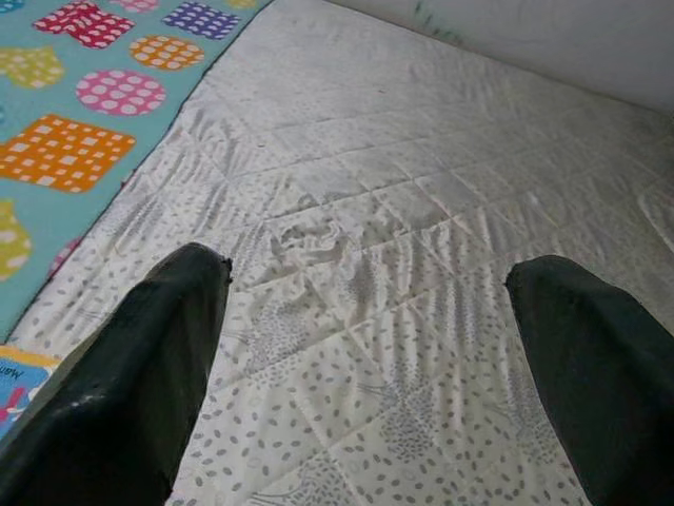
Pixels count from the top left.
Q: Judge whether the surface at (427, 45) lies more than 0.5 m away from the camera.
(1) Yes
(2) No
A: (1)
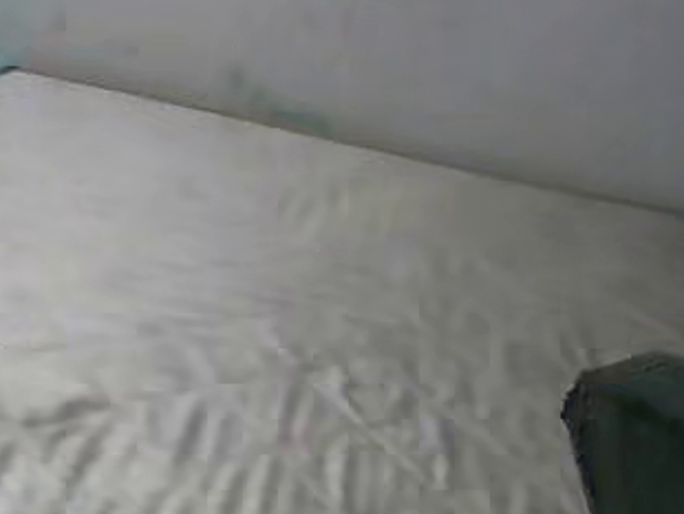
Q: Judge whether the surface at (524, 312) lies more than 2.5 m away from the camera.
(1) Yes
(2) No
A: (2)
